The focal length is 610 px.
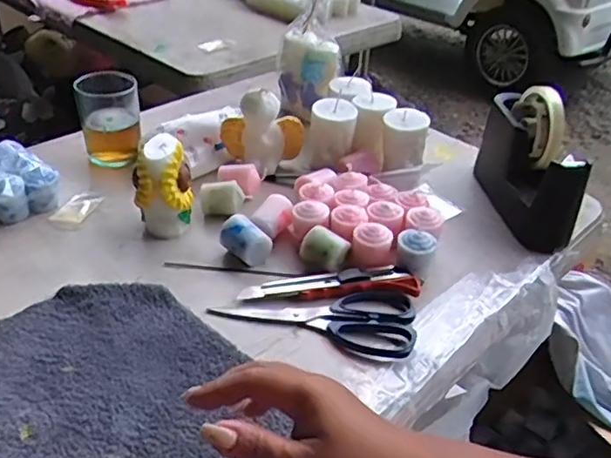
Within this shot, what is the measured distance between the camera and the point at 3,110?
128.3 cm

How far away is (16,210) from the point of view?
2.140 feet

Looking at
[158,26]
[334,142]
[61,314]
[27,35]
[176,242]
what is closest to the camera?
[61,314]

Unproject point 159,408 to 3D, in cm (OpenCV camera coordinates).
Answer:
(-11.0, 13.6, 45.9)

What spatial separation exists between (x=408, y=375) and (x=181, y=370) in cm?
18.5

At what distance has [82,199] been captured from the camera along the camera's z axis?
27.54 inches

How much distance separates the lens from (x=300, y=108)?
2.924ft

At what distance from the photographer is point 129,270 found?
23.68 inches

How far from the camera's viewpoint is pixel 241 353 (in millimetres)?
507

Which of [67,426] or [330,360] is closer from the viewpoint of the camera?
[67,426]

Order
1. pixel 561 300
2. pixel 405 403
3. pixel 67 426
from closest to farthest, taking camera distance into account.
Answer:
pixel 67 426 → pixel 405 403 → pixel 561 300

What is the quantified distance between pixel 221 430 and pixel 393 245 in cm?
31.6

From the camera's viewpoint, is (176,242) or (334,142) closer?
(176,242)

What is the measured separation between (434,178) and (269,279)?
288 mm

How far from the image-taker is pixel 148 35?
45.94 inches

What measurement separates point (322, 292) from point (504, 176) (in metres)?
0.270

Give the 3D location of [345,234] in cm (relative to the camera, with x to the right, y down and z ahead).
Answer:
(4.1, 0.6, 61.7)

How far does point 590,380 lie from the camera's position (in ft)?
2.715

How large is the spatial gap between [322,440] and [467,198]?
0.479m

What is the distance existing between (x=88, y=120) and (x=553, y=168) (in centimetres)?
54.1

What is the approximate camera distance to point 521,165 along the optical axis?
26.74 inches

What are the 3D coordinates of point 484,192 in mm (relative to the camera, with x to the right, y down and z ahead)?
(219, -44, 740)

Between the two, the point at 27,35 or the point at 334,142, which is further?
the point at 27,35
